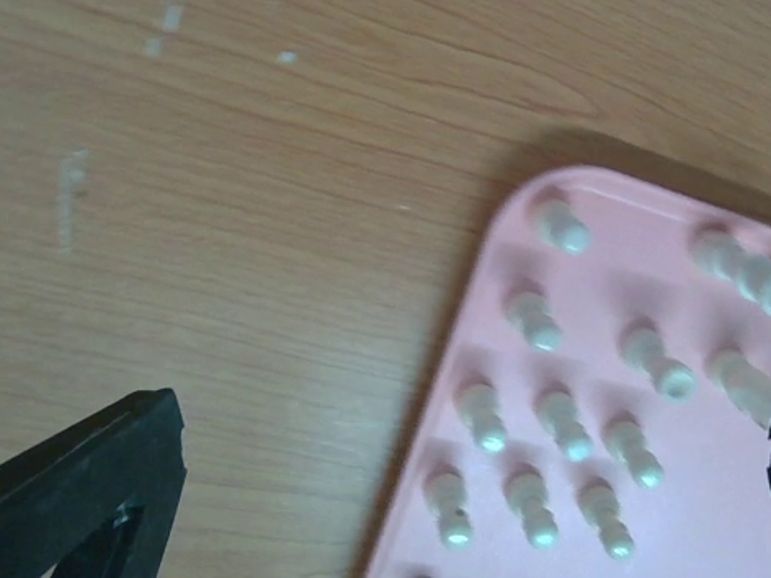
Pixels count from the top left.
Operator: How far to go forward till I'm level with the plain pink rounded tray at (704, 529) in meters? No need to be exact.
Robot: 0.12 m
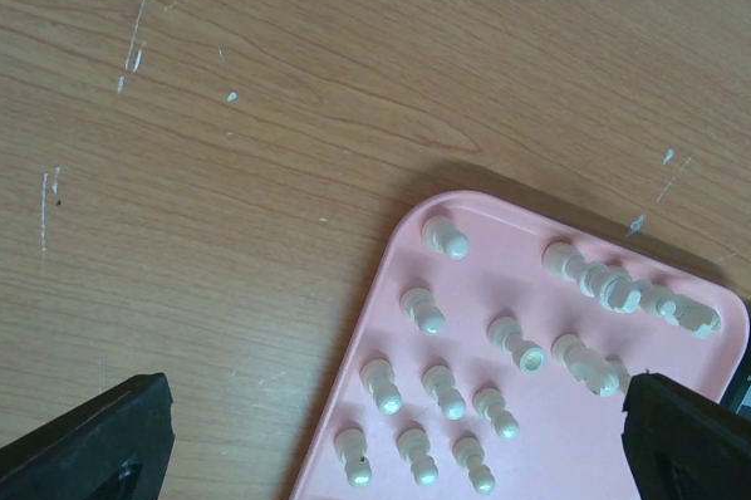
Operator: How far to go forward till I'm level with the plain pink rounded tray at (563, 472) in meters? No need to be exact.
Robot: 0.12 m
